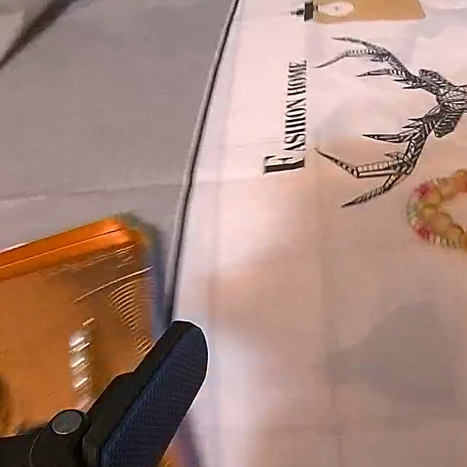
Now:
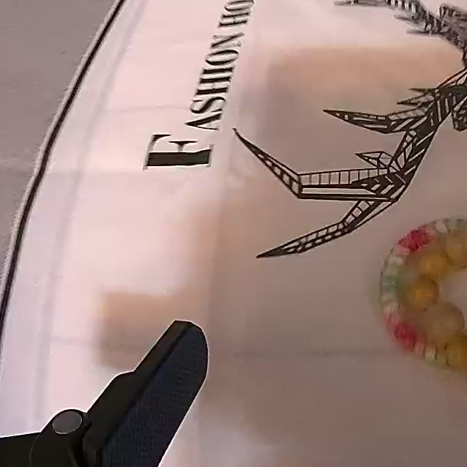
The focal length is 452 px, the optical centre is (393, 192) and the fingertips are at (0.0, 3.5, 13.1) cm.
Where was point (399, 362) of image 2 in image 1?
[422, 246]
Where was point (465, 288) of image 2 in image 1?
[452, 207]
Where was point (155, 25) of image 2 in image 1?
[244, 96]
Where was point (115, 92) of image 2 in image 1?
[230, 136]
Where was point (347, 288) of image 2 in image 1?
[390, 215]
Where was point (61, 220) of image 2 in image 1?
[213, 207]
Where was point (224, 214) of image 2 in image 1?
[318, 190]
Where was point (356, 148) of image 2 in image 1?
[384, 151]
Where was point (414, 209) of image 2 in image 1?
[420, 176]
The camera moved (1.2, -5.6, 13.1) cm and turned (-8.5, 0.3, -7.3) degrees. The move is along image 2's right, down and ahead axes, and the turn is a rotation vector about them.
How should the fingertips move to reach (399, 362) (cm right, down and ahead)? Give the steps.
In image 1: (422, 246)
Lens distortion: small
With the camera's turn undone = (422, 246) rotated by (8.5, -0.3, 7.3) degrees = (417, 182)
Shift in y = 182 - 362 = -180 px
Pixels from centre = 182 - 192 = -10 px
Depth = (focal length * move down - pixels from centre * move ahead) / shift = (452 * (-5.6) - (-10) * 13.1) / (-180) = (-2531.2 - (-131)) / (-180) = -2400.2 / (-180) = 13.3 cm
Right of the camera: about 0.2 cm
Down from the camera: about 5.3 cm
From the fingertips = (right, down, depth) - fingertips = (0.2, 5.3, 13.3) - (0.0, 3.5, 13.1) = (0.2, 1.8, 0.2) cm
Between the fingers? maybe
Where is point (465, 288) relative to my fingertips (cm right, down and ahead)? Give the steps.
In image 1: (452, 207)
Lens distortion: small
With the camera's turn undone = (452, 207) rotated by (8.5, -0.3, 7.3) degrees = (452, 147)
Shift in y = 147 - 288 = -141 px
Pixels from centre = 147 - 192 = -45 px
Depth = (focal length * move down - pixels from centre * move ahead) / shift = (452 * (-5.6) - (-45) * 13.1) / (-141) = (-2531.2 - (-589.5)) / (-141) = -1941.7 / (-141) = 13.8 cm
Right of the camera = (x - centre x) * depth / focal length = (465 - 393) * 13.8 / 452 = 2.2 cm
Down from the camera = (y - centre y) * depth / focal length = (288 - 192) * 13.8 / 452 = 2.9 cm
From the fingertips = (right, down, depth) - fingertips = (2.2, 2.9, 13.8) - (0.0, 3.5, 13.1) = (2.2, -0.6, 0.7) cm
Between the fingers? maybe
